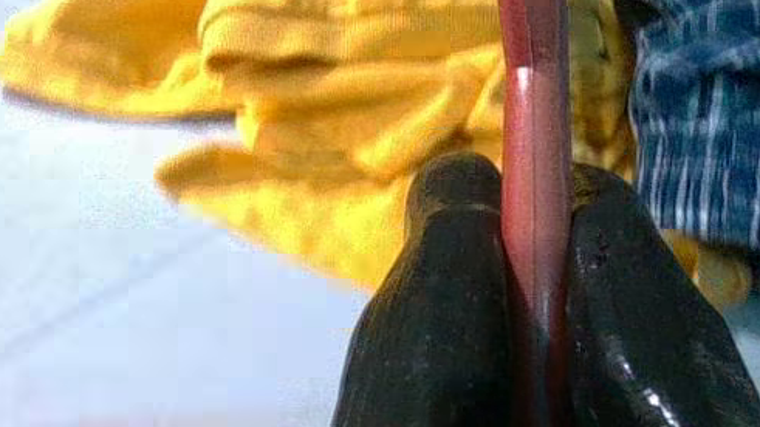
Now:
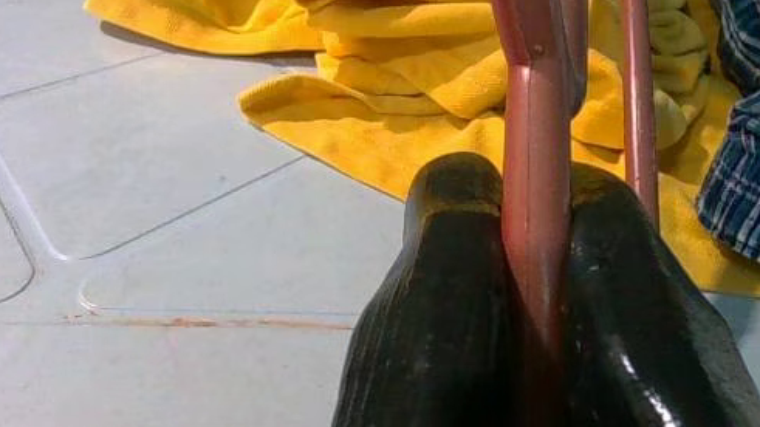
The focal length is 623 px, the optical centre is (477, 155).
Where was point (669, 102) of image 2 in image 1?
[589, 153]
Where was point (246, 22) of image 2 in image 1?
[162, 82]
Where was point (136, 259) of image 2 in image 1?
[41, 358]
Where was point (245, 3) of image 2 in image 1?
[160, 63]
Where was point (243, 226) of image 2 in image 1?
[158, 312]
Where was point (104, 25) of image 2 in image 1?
[7, 92]
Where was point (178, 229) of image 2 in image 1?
[88, 321]
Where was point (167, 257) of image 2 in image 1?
[75, 354]
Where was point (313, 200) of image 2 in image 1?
[232, 277]
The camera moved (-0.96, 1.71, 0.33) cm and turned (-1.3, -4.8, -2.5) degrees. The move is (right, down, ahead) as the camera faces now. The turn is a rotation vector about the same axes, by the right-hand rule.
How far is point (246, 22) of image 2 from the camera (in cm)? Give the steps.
Match in image 1: (162, 82)
Lens distortion: small
Corrected for the turn = (162, 82) rotated by (1.3, 4.8, 2.5) degrees = (228, 59)
Shift in y = 59 - 22 = 37 px
Pixels from centre = 59 - 155 = -96 px
Depth = (focal length · move down - pixels from centre · move ahead) / shift = (623 · 1.71 - (-96) · 0.33) / 37 = (1065.33 - (-31.68)) / 37 = 1097.01 / 37 = 29.6 cm
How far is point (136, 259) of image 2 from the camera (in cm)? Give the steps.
Match in image 1: (41, 358)
Lens distortion: small
Corrected for the turn = (41, 358) rotated by (1.3, 4.8, 2.5) degrees = (110, 315)
Shift in y = 315 - 259 = 56 px
Pixels from centre = 315 - 155 = 160 px
Depth = (focal length · move down - pixels from centre · move ahead) / shift = (623 · 1.71 - 160 · 0.33) / 56 = (1065.33 - 52.8) / 56 = 1012.53 / 56 = 18.1 cm
